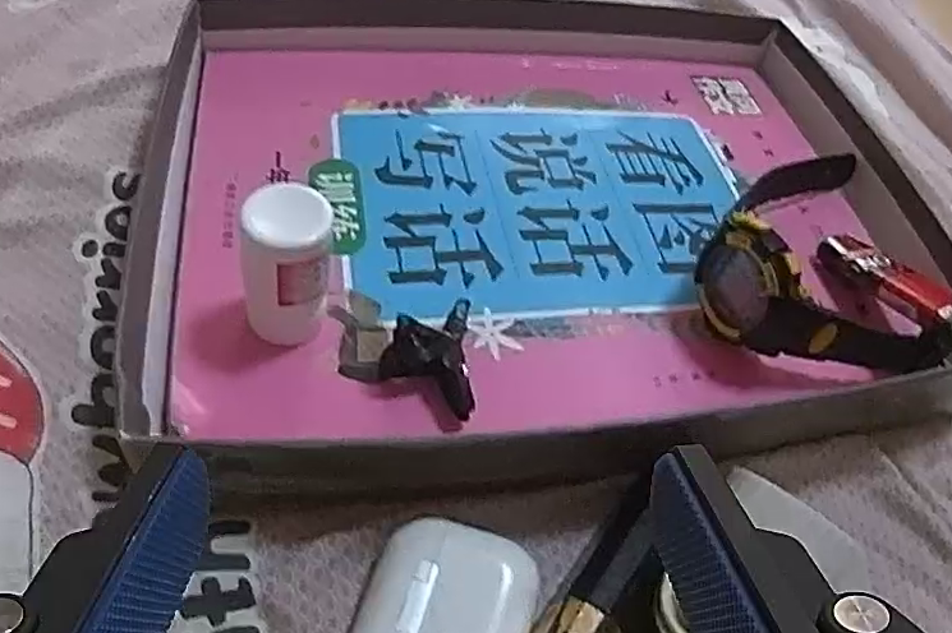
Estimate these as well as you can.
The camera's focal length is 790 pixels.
### Looking at the white bottle at (283, 223), how wide is it? Measure in centimetres. Just the number.
2.5

### Compute the depth of the shallow grey box at (325, 466) in camera coordinates. Measure in centimetres. Just the number.
19.9

### What's the camera's distance to the white bottle at (283, 223)? Measure in centimetres. Just the number.
21.9

